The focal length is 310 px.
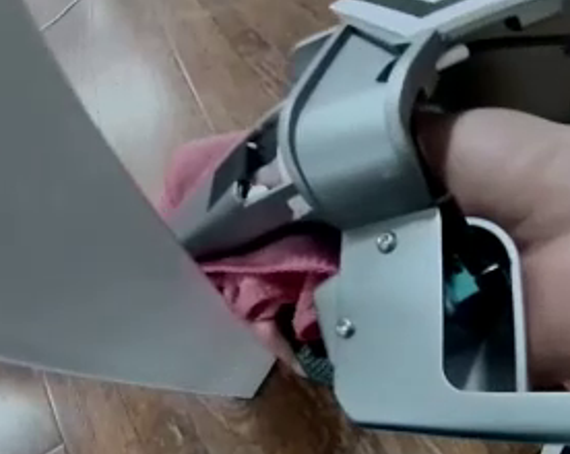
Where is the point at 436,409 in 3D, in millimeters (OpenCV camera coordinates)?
(33, 40, 55)

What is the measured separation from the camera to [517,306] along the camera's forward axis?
6.0 centimetres

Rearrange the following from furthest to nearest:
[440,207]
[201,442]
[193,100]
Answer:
[193,100] → [201,442] → [440,207]

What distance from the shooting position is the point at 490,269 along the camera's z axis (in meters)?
0.072

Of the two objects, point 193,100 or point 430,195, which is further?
point 193,100

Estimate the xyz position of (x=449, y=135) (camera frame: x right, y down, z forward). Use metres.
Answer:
(0.045, -0.029, 0.085)

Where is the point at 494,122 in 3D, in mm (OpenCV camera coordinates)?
(56, -33, 79)

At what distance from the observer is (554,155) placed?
0.066 meters

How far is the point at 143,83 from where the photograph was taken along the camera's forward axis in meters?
0.609

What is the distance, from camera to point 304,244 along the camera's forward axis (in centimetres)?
12.8

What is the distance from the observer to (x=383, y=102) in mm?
79

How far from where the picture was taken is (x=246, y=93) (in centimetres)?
55.1

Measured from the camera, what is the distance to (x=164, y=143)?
0.509 metres

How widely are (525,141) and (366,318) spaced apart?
0.066 metres

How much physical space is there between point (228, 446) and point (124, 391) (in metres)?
0.140

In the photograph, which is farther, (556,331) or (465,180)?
(465,180)

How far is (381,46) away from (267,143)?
0.058 metres

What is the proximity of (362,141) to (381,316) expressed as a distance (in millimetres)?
46

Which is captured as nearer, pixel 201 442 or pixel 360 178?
pixel 360 178

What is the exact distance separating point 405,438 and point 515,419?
0.948ft

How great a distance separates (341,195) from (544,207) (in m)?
0.055

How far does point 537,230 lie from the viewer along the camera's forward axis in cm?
6.8

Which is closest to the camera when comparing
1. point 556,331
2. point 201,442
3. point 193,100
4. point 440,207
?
point 556,331
